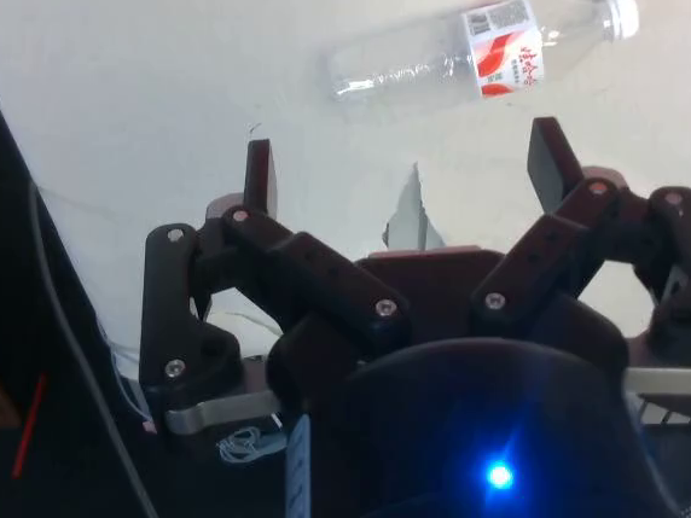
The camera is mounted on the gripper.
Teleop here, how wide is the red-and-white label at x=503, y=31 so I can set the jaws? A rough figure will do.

5 centimetres.

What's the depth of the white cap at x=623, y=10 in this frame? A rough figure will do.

53 centimetres.

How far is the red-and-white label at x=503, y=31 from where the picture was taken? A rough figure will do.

53 centimetres.

